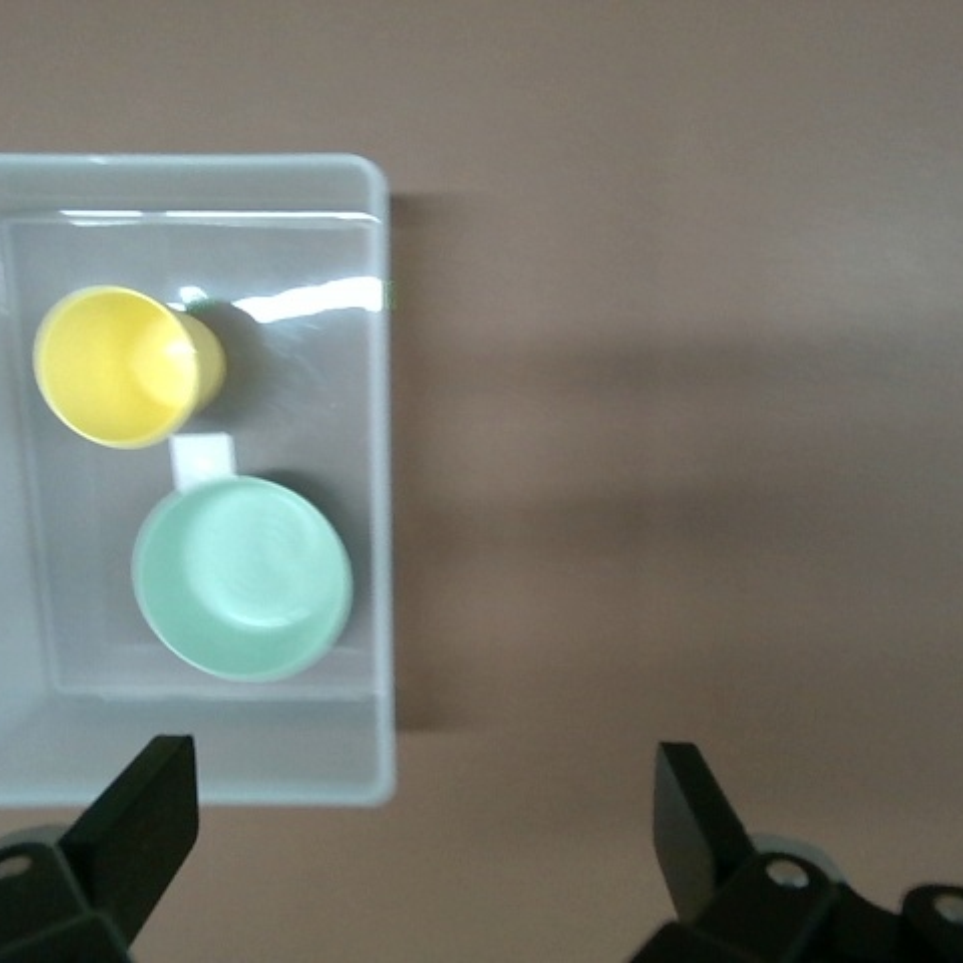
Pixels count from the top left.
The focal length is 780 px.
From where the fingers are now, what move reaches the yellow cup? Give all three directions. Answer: 0.19 m to the left, 0.11 m up and 0.29 m forward to get there.
